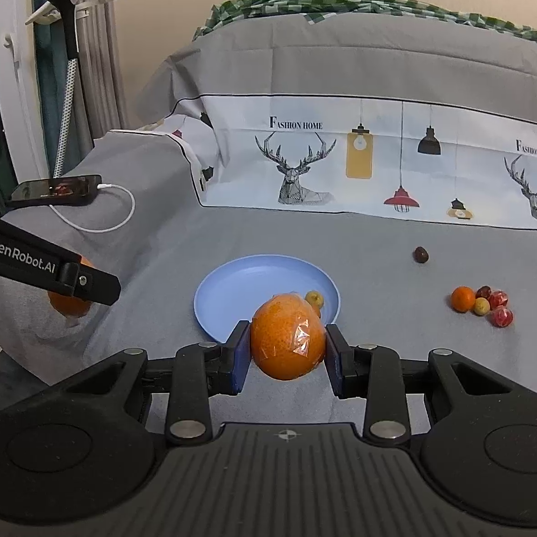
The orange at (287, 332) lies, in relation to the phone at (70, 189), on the right side of it in the image.
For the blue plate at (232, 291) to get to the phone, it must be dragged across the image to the left.
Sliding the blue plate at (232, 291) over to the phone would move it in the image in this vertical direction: up.
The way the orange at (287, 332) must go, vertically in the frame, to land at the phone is up.
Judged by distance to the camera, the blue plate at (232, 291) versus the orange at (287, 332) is farther.
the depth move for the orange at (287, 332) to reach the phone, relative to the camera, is farther
